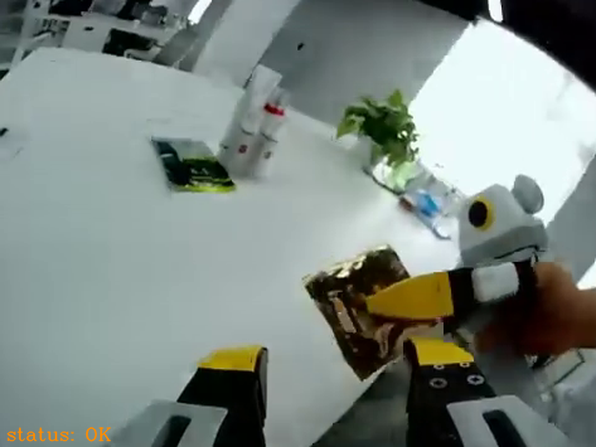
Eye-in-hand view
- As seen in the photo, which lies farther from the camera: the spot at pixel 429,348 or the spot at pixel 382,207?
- The spot at pixel 382,207
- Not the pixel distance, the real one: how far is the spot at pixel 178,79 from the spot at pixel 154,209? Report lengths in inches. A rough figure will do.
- 29 in
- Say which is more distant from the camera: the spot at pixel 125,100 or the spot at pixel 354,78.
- The spot at pixel 354,78
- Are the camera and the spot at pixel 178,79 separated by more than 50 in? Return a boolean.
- False
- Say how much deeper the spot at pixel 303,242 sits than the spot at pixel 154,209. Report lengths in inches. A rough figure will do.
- 5 in
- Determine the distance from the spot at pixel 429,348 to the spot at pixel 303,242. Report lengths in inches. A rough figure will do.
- 13 in
